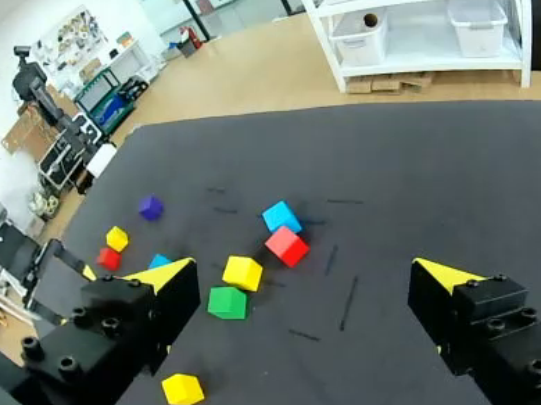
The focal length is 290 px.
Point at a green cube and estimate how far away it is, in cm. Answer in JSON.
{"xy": [226, 305], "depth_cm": 27.2}
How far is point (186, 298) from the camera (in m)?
0.093
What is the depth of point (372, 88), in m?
1.681
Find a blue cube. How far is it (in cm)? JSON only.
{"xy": [279, 215], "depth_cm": 33.1}
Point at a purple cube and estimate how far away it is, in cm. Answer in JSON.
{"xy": [153, 208], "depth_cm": 45.4}
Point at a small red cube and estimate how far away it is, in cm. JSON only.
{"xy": [285, 243], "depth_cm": 30.2}
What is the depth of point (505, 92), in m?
1.281
